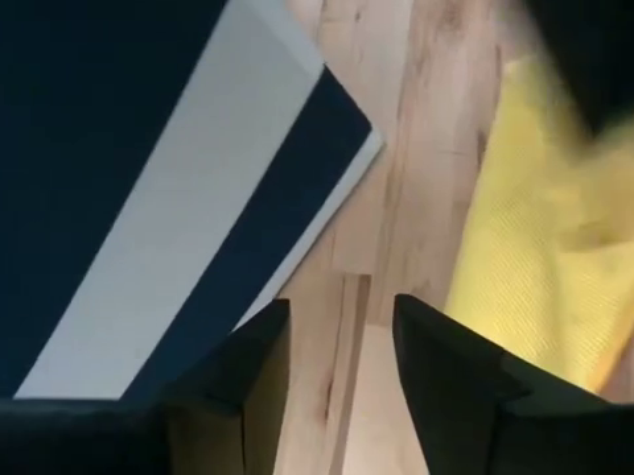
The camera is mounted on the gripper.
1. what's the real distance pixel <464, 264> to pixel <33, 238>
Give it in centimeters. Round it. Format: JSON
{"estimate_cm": 21}
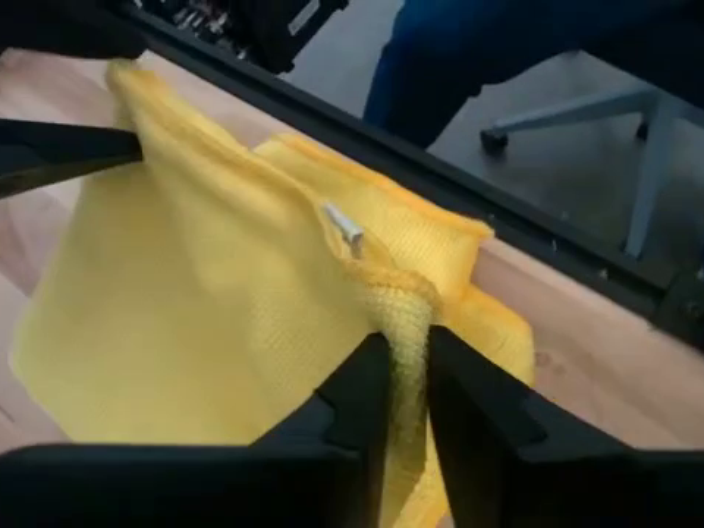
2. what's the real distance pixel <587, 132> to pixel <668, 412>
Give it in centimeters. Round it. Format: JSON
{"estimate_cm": 112}
